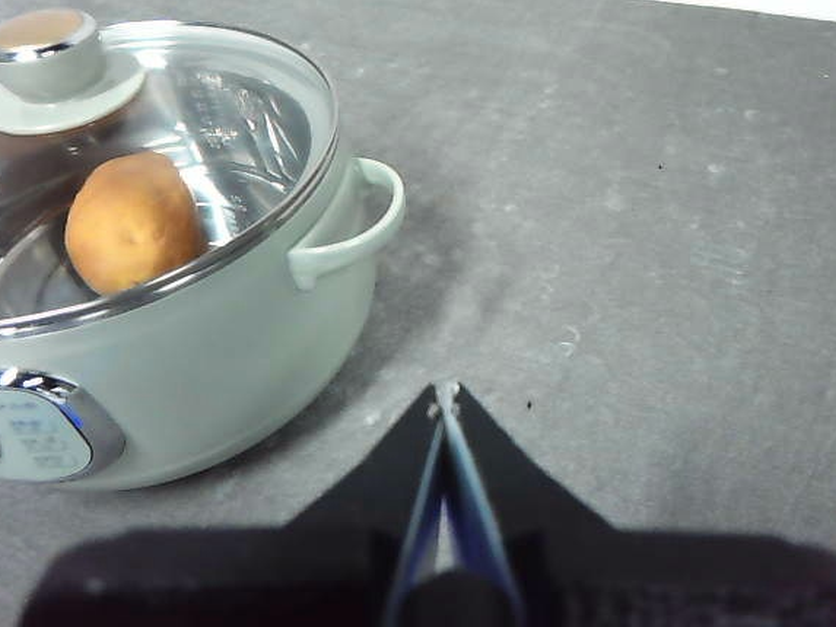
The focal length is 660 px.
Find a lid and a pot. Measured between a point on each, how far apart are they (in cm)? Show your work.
Lid: at (69, 95), depth ≈ 28.0 cm
Pot: at (143, 385), depth ≈ 26.6 cm
Offset across the image ≈ 12.7 cm
Depth offset = 28.0 - 26.6 = 1.4 cm
Distance = sqrt(offset across the image^2 + depth offset^2) = sqrt(12.7^2 + 1.4^2) = 12.8 cm
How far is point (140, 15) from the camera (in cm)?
74.6
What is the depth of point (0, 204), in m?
0.371
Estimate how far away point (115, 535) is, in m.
0.323
